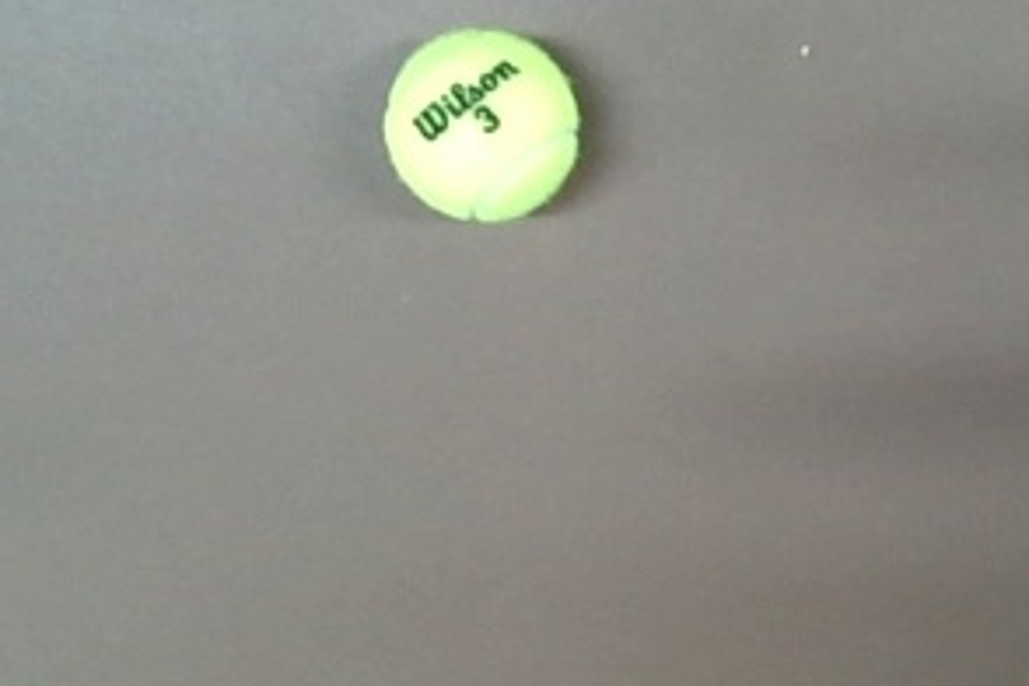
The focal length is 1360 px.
Question: Jaw opening for the ball seen at (477, 127)? A rough figure will do.
Answer: 67mm

Question: Estimate how far from the lens the ball seen at (477, 127) is. A rough figure will do.
Answer: 462mm

